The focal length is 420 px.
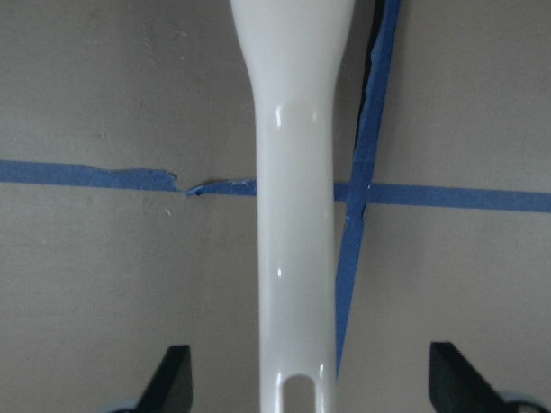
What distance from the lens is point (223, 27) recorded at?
163 millimetres

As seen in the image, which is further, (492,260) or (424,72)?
(492,260)

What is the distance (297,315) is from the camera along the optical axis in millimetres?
124

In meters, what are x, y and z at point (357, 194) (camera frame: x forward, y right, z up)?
(0.192, 0.038, 0.005)

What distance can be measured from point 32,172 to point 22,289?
6.3 centimetres

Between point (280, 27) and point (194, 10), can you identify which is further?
point (194, 10)

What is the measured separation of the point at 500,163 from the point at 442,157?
2.8 centimetres

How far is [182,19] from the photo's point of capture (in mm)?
162

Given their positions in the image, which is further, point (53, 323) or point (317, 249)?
point (53, 323)

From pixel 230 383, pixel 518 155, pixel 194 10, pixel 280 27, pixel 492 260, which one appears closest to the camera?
pixel 280 27

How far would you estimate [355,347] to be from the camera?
0.226 m

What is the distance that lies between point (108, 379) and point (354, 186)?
0.168 m

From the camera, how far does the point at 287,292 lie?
12.4cm

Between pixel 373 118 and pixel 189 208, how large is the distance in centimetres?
9.1

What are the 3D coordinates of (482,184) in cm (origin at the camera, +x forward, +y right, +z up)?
(19.2, 9.6, 1.0)

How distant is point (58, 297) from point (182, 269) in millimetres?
64

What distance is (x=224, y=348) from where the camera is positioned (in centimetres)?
22.3

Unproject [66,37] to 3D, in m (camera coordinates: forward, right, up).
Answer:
(0.163, -0.082, 0.067)

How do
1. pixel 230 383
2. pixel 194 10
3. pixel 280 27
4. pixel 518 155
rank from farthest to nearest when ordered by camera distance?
pixel 230 383, pixel 518 155, pixel 194 10, pixel 280 27

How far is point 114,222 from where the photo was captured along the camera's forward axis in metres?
0.194

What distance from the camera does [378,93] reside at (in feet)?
0.571

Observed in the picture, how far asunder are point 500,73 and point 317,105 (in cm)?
10.4

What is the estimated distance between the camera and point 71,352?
22.1 cm
